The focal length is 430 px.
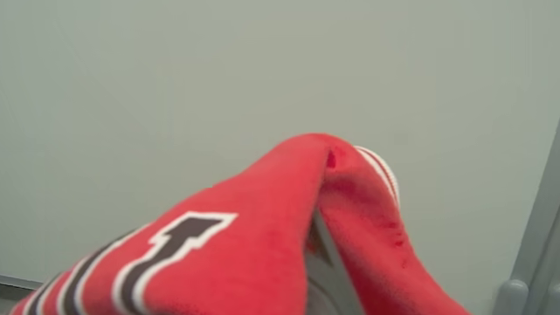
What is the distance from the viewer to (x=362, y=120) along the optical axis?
567mm

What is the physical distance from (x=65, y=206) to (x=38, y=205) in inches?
1.94

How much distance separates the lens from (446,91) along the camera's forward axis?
21.26 inches

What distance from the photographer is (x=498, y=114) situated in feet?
1.775

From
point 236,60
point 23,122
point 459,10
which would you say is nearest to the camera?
point 459,10

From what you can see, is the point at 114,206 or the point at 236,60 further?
the point at 114,206

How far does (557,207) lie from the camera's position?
0.570 m

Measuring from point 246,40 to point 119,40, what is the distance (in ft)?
0.577

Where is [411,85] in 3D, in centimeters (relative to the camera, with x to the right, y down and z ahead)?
(16.5, -9.0, 54.3)

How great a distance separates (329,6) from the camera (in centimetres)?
52.1

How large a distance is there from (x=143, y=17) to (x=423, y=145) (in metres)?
0.403

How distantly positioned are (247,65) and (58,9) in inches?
10.52

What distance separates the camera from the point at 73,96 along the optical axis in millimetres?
608

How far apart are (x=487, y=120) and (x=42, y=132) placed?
630mm

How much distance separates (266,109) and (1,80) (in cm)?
40.0

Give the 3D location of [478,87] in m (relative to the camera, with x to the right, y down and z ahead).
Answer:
(0.245, -0.086, 0.533)

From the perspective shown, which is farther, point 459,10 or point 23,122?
point 23,122

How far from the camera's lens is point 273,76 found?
562 mm

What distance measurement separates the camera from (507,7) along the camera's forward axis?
497 mm

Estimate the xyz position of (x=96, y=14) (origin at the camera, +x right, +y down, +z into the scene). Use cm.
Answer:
(-24.4, -19.1, 56.0)

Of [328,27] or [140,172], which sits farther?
[140,172]

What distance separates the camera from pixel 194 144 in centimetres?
61.0

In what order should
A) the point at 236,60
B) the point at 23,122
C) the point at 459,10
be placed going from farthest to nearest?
the point at 23,122 → the point at 236,60 → the point at 459,10
